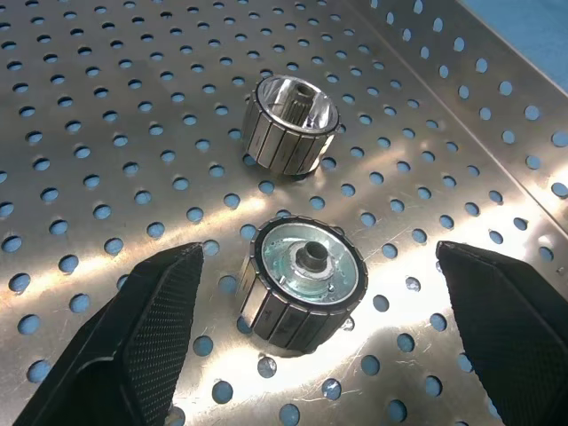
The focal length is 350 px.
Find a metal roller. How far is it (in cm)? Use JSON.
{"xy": [272, 137], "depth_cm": 16.0}
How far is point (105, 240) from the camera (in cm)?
15.1
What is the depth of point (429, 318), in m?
0.155
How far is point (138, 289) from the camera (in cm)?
7.1
